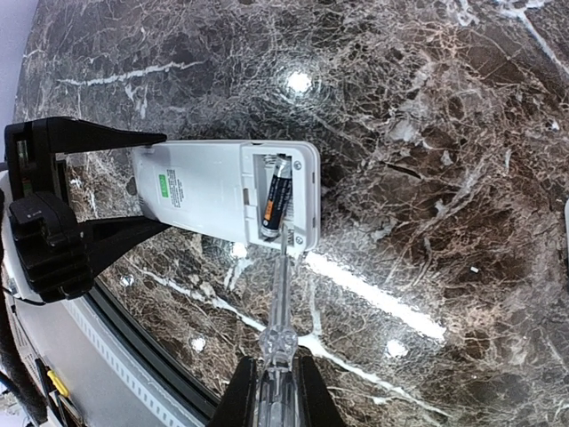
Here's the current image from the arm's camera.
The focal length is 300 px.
Q: Tell me which of the spot at pixel (76,304) and the spot at pixel (453,68) is more distant from the lens.
A: spot at pixel (76,304)
Q: Tell me which of the spot at pixel (25,234) and the spot at pixel (371,60) is more distant from the lens.
A: spot at pixel (371,60)
Q: Looking at this photo, what's the depth of the spot at pixel (406,49) (mm)? No need to be exact.
A: 125
Q: Estimate the camera's range to the spot at pixel (411,97). (Unit: mm) No need to be exact.
A: 130
Q: Let me check the distance from the spot at pixel (371,60) to the spot at pixel (411,97). (Unit: mm) No need to be exact.
A: 28
Q: How far is the spot at pixel (446,400) to the spot at pixel (406,49) (mm)? No need to be exact.
A: 195
Q: What distance separates the spot at pixel (446,400) from the camera (mm)? No need to be exact.
A: 138
Q: how far between the spot at pixel (76,304) and the spot at pixel (453,68)
(Unit: mm) No need to be exact.
A: 466
